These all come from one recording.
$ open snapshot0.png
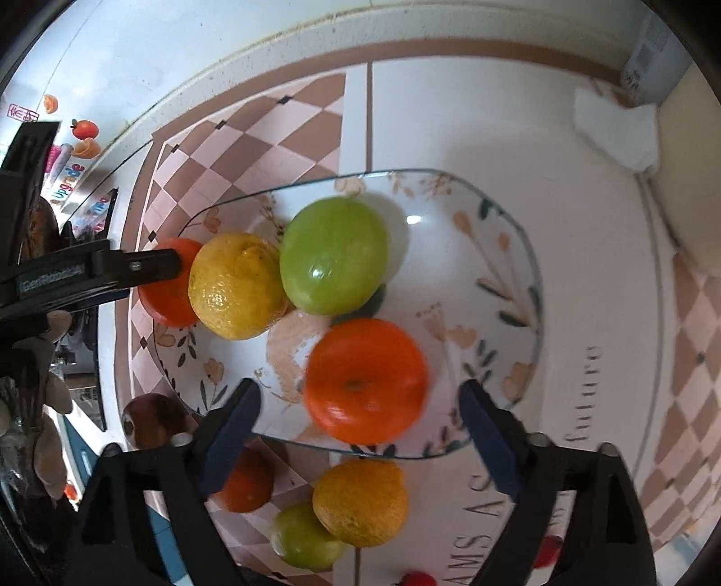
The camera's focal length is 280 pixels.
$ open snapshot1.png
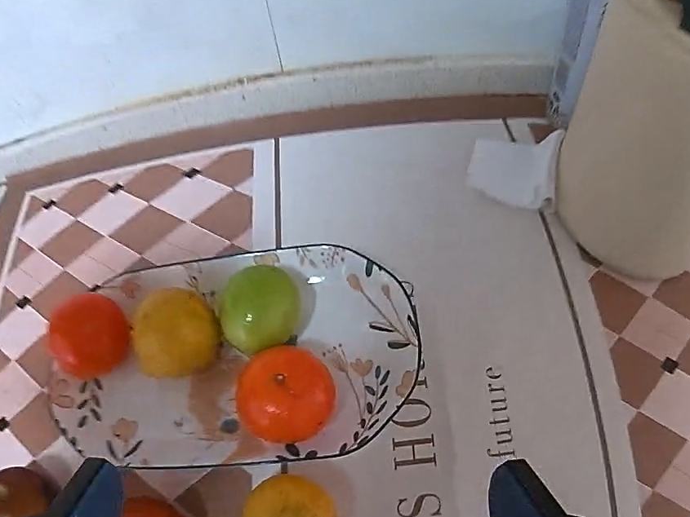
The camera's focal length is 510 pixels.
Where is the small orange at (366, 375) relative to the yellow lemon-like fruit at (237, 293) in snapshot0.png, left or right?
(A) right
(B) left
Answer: (A) right
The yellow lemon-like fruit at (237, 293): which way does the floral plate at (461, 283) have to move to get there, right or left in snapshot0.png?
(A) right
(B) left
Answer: (B) left
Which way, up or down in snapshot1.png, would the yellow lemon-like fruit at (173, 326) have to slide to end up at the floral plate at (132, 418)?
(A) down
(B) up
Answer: (A) down
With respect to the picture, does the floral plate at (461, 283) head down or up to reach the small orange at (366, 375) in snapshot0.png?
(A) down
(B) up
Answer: (A) down
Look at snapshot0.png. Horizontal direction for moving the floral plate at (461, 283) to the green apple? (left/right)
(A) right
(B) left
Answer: (B) left
